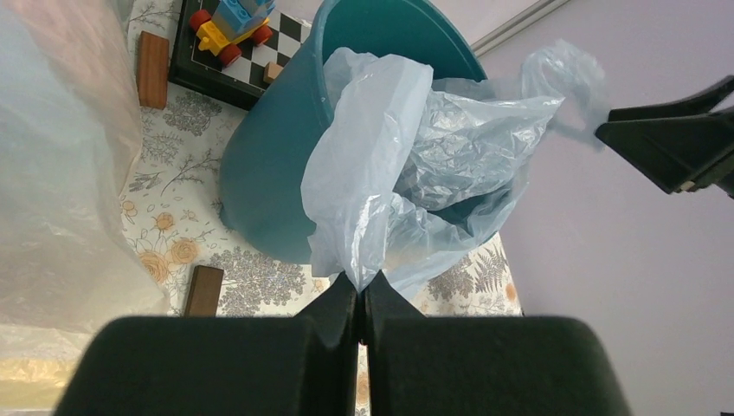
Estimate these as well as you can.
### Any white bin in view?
No

### If I drew a straight line from the trash bin @ (268, 174) to pixel (105, 216), how long would it be, in millimeters? (Use "None" if it's out of view.)
150 mm

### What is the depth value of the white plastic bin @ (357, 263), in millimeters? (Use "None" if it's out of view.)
None

